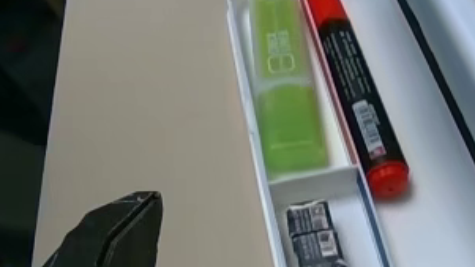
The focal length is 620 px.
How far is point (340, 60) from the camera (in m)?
0.271
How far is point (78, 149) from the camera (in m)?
0.269
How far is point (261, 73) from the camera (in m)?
0.282
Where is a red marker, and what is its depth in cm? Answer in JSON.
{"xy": [371, 135], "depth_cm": 24.2}
